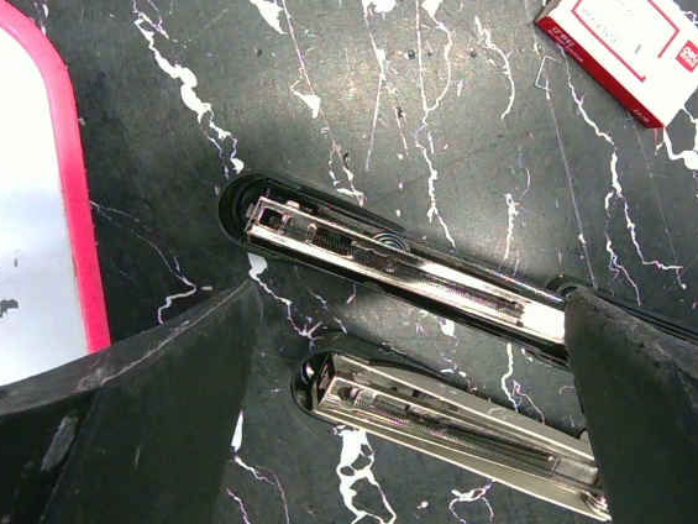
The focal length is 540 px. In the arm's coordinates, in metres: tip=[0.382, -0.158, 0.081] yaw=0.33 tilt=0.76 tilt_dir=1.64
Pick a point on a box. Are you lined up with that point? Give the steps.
Box: at (617, 24)
Spot straight below the gripper: (380, 264)
Error right in the image ≈ 0.094 m
Error up in the image ≈ 0.090 m
Image right, in the arm's axes = (cos(yaw), sin(yaw)) = (cos(0.33), sin(0.33)) = (0.946, 0.324)
Image up, in the arm's axes = (-sin(yaw), cos(yaw)) = (-0.324, 0.946)
Move = error right × image right + error up × image up = 0.094 × (0.946, 0.324) + 0.090 × (-0.324, 0.946) = (0.060, 0.116) m
New position = tip + move = (0.382, -0.158) + (0.060, 0.116) = (0.442, -0.042) m
Distance to move = √(0.060² + 0.116²) = 0.131 m
Lined up (within 0.02 m)? 0.131 ≥ 0.02, so no
